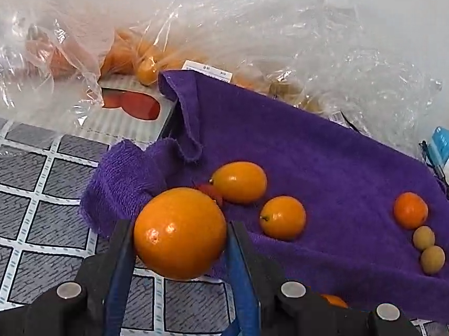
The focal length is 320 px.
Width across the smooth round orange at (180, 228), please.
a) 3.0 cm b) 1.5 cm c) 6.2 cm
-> a) 3.0 cm
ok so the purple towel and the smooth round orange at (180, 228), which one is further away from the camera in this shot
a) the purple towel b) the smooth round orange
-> a) the purple towel
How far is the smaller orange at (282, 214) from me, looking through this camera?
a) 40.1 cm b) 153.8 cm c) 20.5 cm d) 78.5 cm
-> c) 20.5 cm
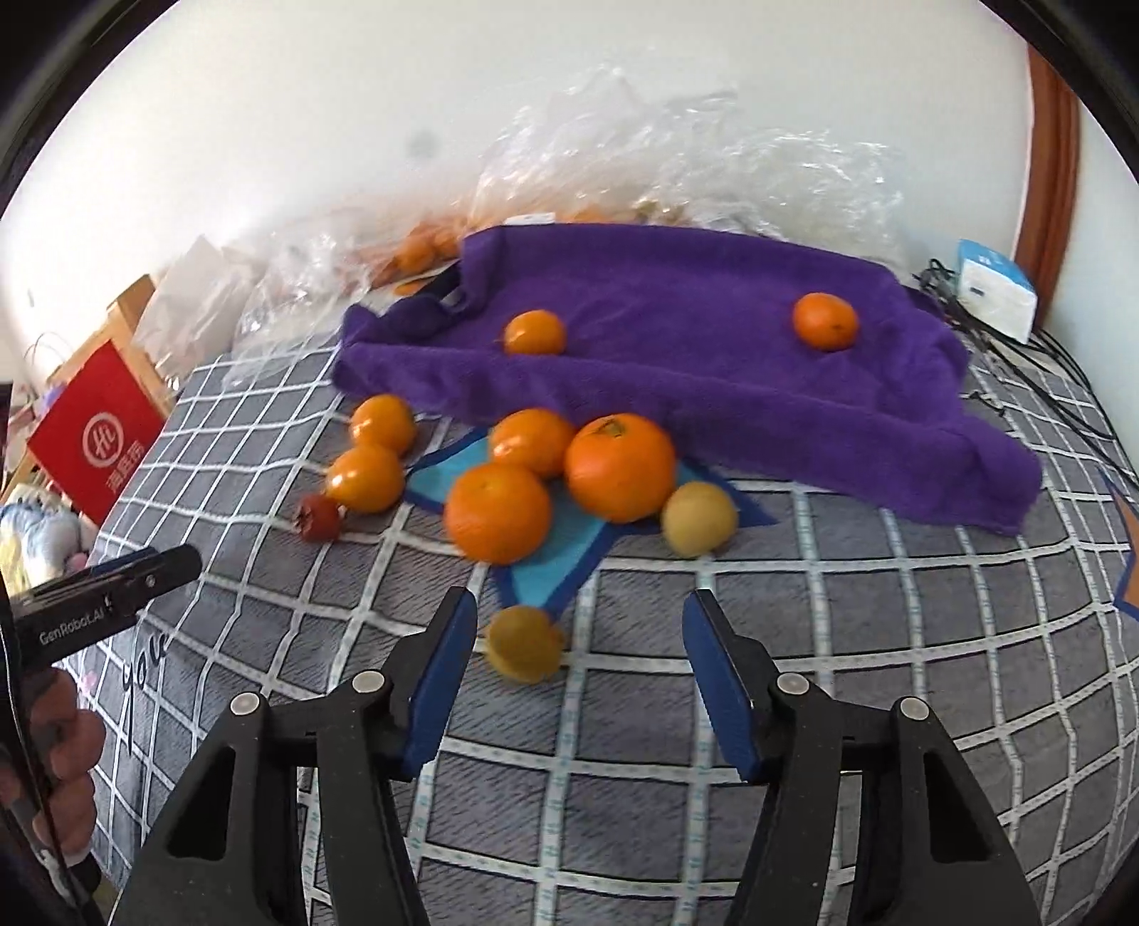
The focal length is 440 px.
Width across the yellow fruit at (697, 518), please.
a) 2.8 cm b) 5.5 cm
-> a) 2.8 cm
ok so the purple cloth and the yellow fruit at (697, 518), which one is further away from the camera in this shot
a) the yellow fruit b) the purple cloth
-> b) the purple cloth
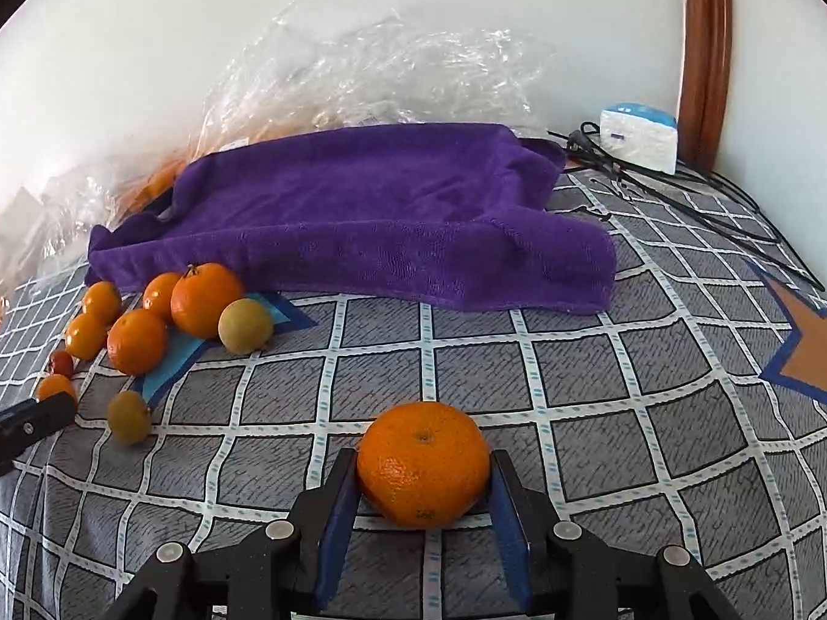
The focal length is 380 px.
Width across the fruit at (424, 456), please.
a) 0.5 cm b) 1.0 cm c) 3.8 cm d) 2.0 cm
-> c) 3.8 cm
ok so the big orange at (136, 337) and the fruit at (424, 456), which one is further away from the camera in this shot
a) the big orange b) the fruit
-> a) the big orange
